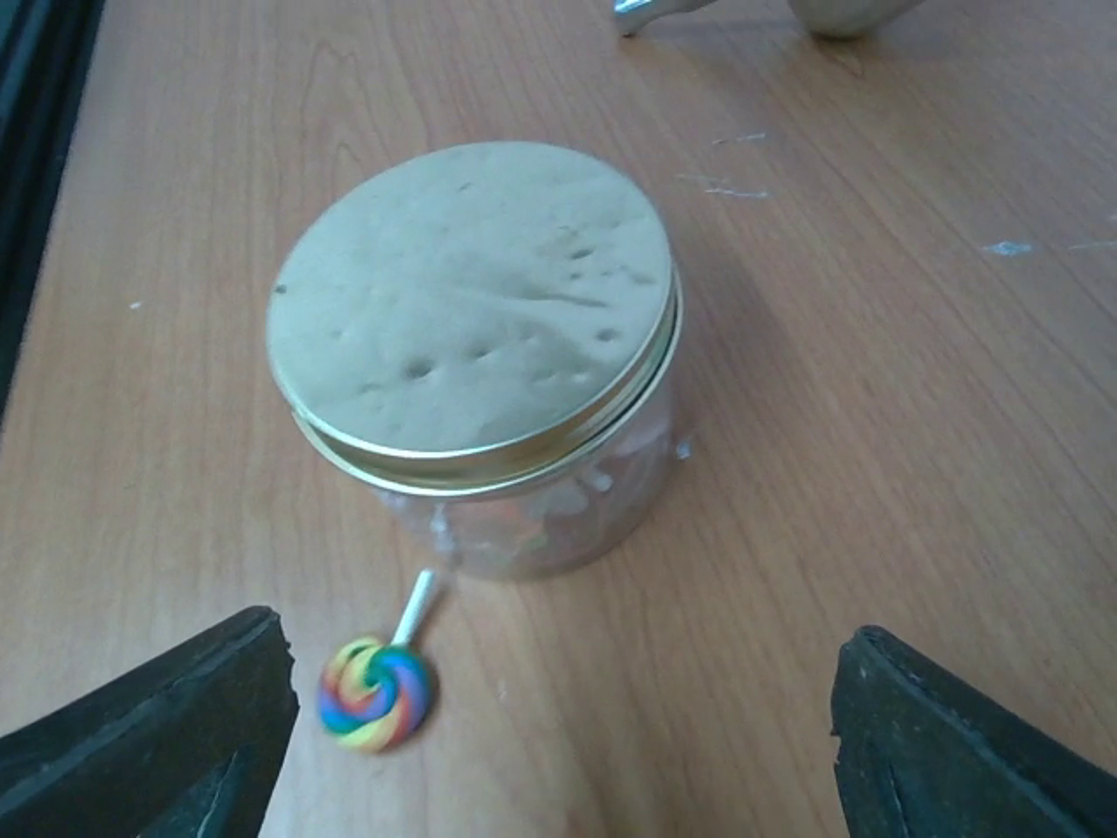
<question>I'm curious how wide the jar lid at (472, 313) is. In centimeters, please.</question>
<answer>7.9 centimeters</answer>
<question>Checking: how far is the jar lid at (472, 313) from the small rainbow lollipop at (374, 688)? In centimeters, please.</question>
<answer>8.8 centimeters</answer>
<question>Identify the one closer to the camera: the jar lid at (472, 313) or the small rainbow lollipop at (374, 688).</question>
<answer>the jar lid</answer>
